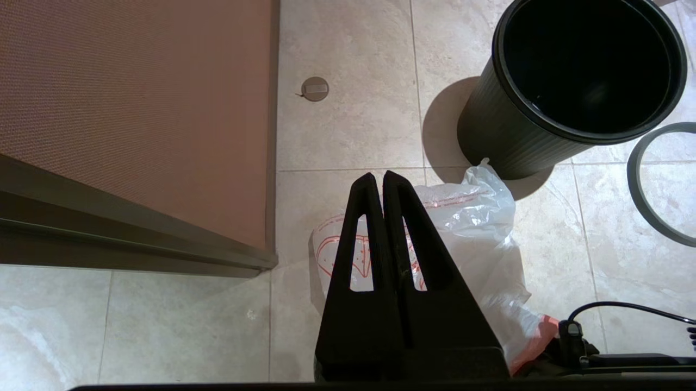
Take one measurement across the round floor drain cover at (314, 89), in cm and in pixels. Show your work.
Actual size ≈ 5.6 cm
Opposite edges: (302, 89), (328, 89)
Size in pixels = 328 − 302 = 26 px
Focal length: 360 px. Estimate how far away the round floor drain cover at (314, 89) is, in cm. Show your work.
Distance from the camera = focal length × actual size / size in pixels = 360 × 5.6 / 26 = 77.5 cm
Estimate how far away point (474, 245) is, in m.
0.58
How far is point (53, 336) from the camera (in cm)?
61.0
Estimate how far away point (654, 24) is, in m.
0.48
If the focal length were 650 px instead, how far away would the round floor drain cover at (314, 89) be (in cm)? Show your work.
Distance from the camera = focal length × actual size / size in pixels = 650 × 5.6 / 26 = 140.0 cm
